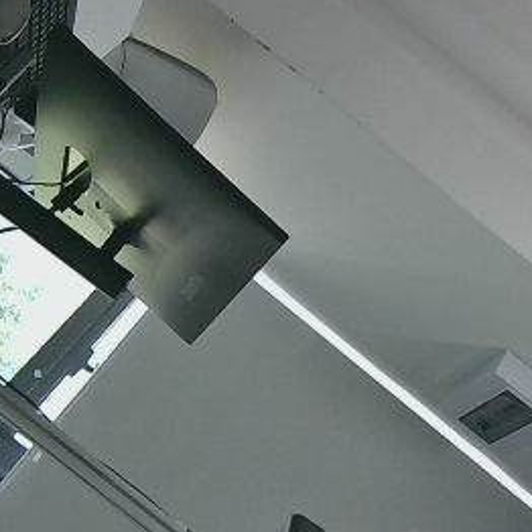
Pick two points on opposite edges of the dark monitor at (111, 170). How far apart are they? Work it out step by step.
Real size ≈ 31.5 cm
Endpoints: (37, 100), (238, 290)
Size in the image = √((238 - 37)² + (290 - 100)²) = 277 px
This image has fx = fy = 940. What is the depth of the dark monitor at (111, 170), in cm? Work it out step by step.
Distance from the camera = focal length × real size / size in the image = 940 × 31.5 / 277 = 106.9 cm
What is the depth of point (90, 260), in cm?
114.5
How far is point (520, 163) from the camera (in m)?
2.437
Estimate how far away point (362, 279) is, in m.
2.705
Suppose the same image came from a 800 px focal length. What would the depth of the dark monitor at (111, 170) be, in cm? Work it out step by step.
Distance from the camera = focal length × real size / size in the image = 800 × 31.5 / 277 = 91.0 cm
